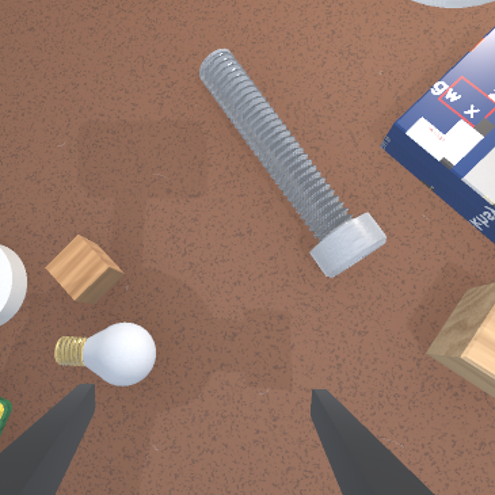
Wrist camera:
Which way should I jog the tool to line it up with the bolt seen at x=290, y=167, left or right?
Right
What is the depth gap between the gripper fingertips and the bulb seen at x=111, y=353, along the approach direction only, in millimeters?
32mm
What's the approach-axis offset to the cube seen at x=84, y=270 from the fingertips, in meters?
0.054m
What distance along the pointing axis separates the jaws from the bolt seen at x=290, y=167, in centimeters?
5.7cm
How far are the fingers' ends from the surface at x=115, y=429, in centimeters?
7.7cm
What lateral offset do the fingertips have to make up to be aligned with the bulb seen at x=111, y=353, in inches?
Left: 1.6in
